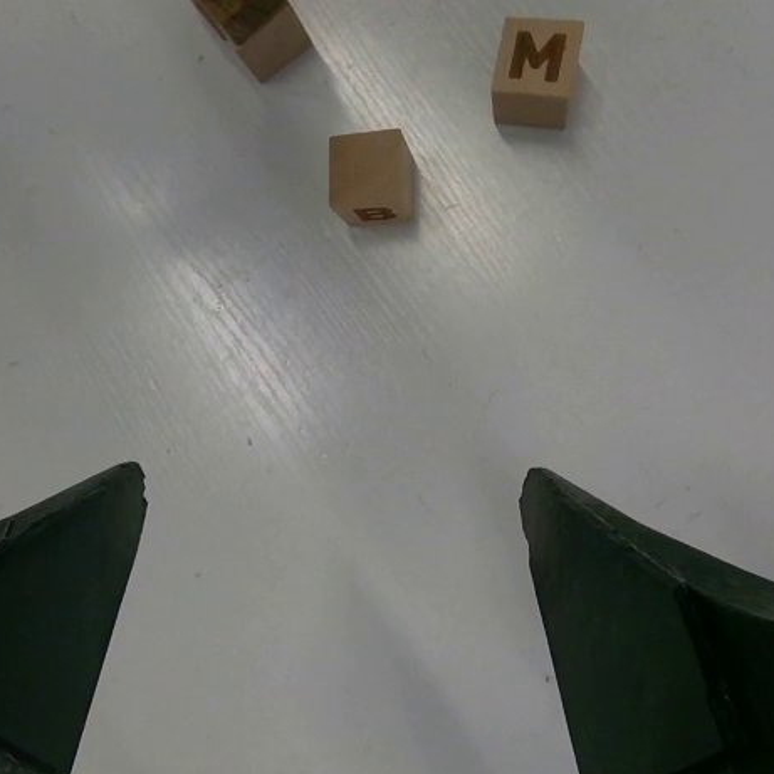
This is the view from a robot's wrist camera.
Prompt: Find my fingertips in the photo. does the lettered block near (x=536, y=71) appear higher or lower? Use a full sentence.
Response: In the photo, the lettered block near (x=536, y=71) appears higher than the fingertips.

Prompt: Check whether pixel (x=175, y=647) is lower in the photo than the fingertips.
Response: Yes.

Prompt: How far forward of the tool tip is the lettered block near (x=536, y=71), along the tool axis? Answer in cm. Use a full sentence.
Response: The approach depth from the fingertips to the lettered block near (x=536, y=71) is about 17.2cm.

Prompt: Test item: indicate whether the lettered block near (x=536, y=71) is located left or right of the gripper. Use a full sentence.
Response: To line up with the lettered block near (x=536, y=71), the gripper must shift right.

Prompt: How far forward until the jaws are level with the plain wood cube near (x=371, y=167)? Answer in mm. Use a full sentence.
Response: In the gripper's forward direction, the gap from the tips to the plain wood cube near (x=371, y=167) measures 158mm.

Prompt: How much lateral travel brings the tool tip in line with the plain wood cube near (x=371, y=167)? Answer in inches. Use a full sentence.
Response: The TCP must translate sideways to align with the plain wood cube near (x=371, y=167), by 0.4in to the right.

